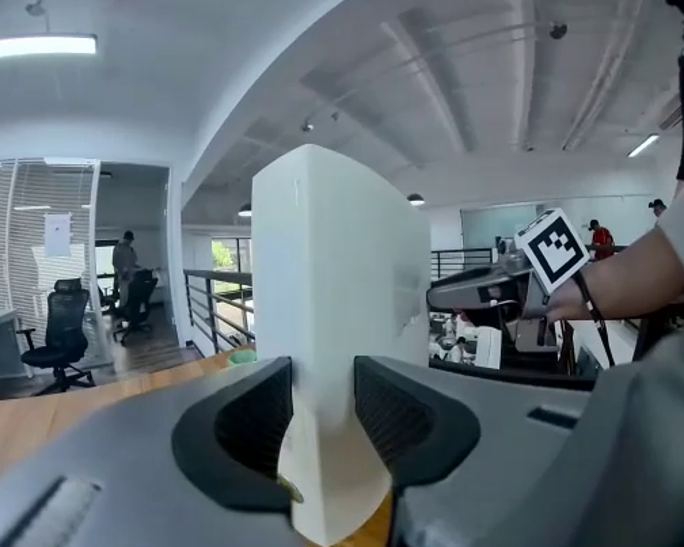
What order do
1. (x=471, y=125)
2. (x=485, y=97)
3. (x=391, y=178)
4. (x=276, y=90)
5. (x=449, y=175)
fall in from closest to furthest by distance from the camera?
(x=276, y=90) < (x=485, y=97) < (x=471, y=125) < (x=449, y=175) < (x=391, y=178)

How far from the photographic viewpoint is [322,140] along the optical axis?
372.6 centimetres

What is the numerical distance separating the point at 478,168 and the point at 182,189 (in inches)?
258.60

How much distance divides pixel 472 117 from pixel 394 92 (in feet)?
6.031

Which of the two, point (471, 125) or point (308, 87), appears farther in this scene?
point (471, 125)

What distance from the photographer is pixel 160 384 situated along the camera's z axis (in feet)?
1.288

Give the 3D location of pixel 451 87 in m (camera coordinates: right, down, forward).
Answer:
(1.845, -2.946, 2.360)

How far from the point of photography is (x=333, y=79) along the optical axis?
2.255m

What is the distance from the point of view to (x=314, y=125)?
10.455 feet

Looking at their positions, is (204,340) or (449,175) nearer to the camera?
(204,340)

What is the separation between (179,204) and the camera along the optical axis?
198.3 centimetres

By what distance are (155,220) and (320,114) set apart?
162.47 inches

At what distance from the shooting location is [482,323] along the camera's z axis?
0.251m

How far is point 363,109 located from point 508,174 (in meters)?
4.235

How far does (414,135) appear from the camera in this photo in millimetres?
3820

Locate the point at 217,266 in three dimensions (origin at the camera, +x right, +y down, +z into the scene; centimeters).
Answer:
(-358.1, -15.8, 529.3)

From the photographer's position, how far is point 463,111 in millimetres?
2944

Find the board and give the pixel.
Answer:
(335, 270)
